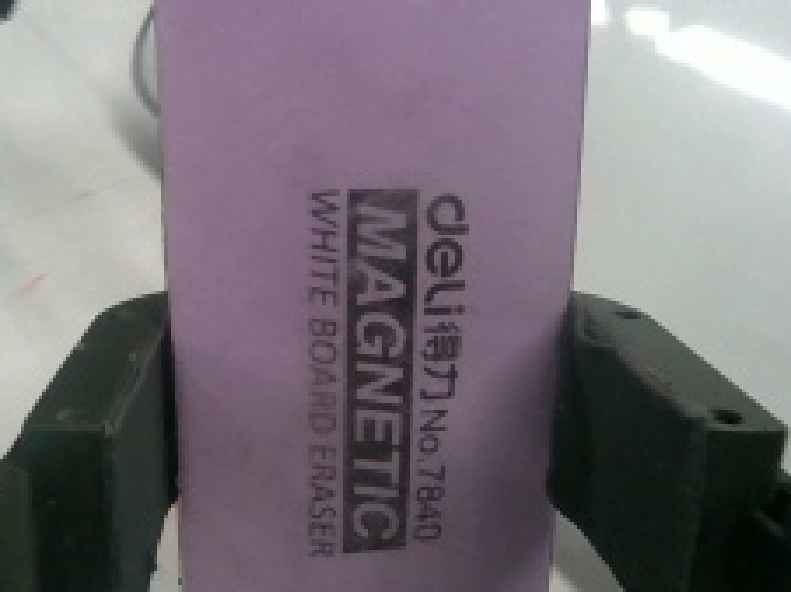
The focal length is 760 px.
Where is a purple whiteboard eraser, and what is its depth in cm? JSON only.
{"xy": [376, 12], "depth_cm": 8.1}
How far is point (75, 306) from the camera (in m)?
0.27
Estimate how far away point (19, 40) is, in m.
0.42
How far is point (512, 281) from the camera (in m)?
0.09
